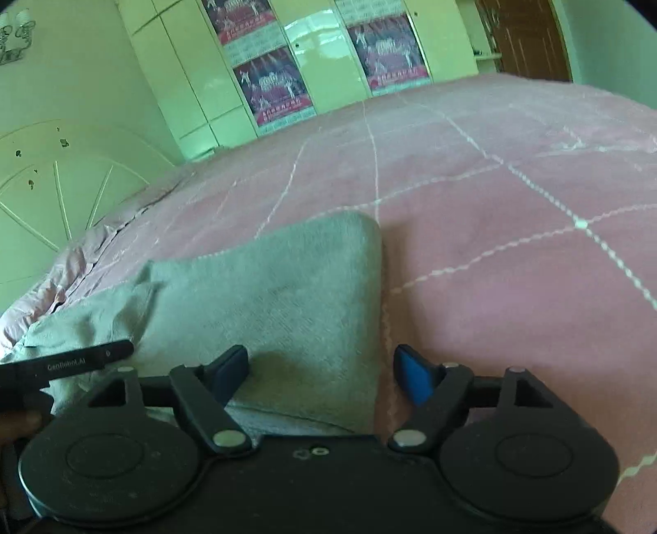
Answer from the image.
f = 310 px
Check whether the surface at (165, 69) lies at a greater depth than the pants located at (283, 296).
Yep

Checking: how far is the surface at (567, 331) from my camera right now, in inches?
4.6 in

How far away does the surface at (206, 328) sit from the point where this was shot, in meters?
0.198 m

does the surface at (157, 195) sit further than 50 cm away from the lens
Yep

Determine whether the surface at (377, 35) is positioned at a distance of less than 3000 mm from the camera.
Yep

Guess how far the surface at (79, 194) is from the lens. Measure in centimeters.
103.8 cm

